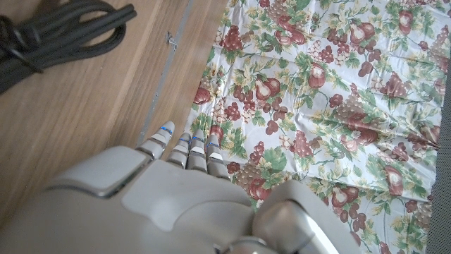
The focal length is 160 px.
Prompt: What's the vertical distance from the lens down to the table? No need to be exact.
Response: 5 in

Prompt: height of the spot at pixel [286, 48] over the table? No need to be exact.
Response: 9 in

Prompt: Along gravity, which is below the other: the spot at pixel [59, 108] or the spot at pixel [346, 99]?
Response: the spot at pixel [59, 108]

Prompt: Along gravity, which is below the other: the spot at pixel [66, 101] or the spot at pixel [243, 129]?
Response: the spot at pixel [66, 101]

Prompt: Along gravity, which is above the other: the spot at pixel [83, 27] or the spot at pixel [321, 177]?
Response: the spot at pixel [321, 177]

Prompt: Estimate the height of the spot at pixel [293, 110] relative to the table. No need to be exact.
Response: 13 in

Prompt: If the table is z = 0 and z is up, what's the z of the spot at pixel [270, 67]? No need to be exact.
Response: 8 in

